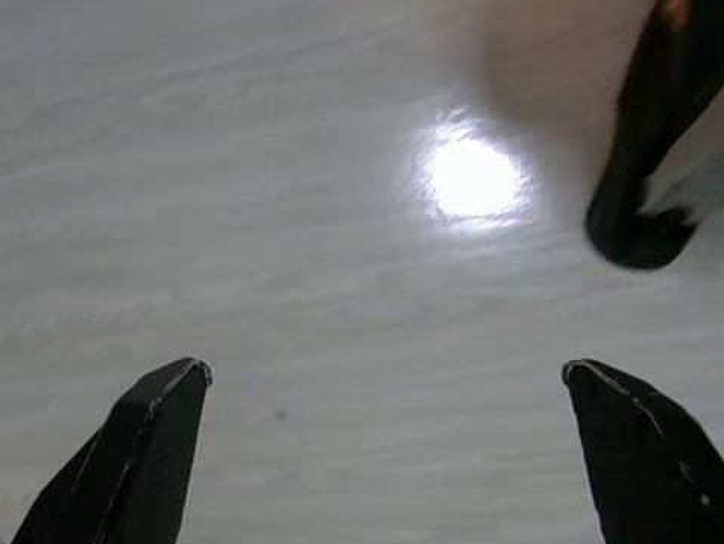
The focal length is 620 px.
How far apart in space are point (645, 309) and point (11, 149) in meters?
0.510

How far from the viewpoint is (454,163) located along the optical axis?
454 millimetres

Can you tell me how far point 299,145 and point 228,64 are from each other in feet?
0.247

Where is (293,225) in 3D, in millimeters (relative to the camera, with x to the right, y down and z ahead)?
(-54, -36, 478)

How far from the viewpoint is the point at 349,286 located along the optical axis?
0.494 m

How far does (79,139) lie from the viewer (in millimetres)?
469

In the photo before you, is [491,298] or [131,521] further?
[491,298]

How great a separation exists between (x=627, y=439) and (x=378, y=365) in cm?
42.6

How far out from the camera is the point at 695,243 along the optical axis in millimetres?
460

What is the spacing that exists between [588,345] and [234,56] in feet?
1.134

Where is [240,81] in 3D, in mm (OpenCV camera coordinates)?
(-88, -137, 439)

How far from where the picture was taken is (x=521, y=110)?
436mm

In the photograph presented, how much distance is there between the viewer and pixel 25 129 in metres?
0.470

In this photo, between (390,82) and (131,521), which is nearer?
(131,521)

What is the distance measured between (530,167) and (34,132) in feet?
1.246

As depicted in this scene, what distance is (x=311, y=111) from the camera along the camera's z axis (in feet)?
1.458

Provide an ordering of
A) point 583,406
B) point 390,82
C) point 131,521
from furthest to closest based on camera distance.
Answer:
point 390,82
point 583,406
point 131,521

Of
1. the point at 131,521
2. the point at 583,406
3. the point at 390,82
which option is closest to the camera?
the point at 131,521

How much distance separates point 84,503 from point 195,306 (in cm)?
45.2

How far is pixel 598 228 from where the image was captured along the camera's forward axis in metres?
0.458

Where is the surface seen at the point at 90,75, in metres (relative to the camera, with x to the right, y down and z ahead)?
(-0.202, -0.146, 0.449)

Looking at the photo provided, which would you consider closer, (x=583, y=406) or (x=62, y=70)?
(x=583, y=406)

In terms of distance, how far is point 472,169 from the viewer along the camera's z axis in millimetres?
456
